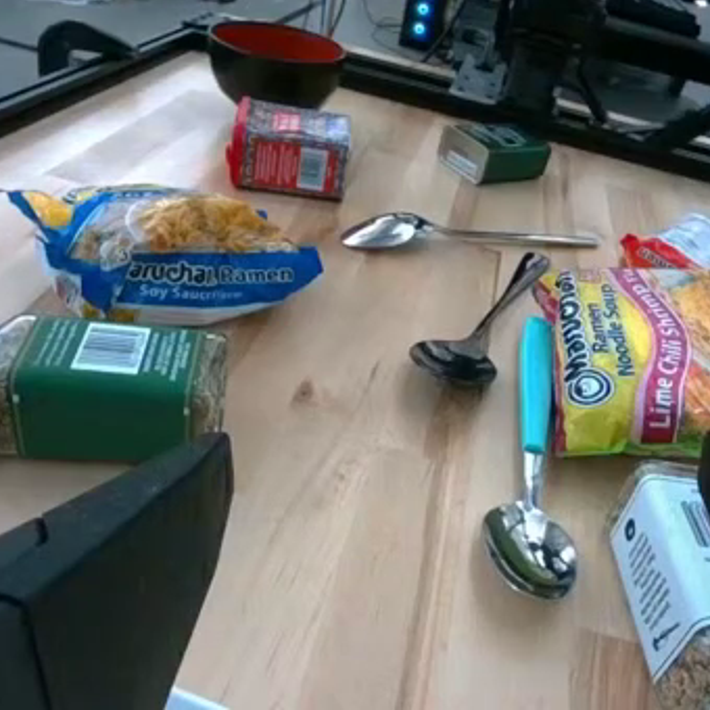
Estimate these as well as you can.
Would you need to slide right to line up with the blue ramen packet at [161, 253]?
No

How far ahead of the fingertips is the blue ramen packet at [161, 253], measured along the gripper's pointing direction?
22.0 centimeters ahead.

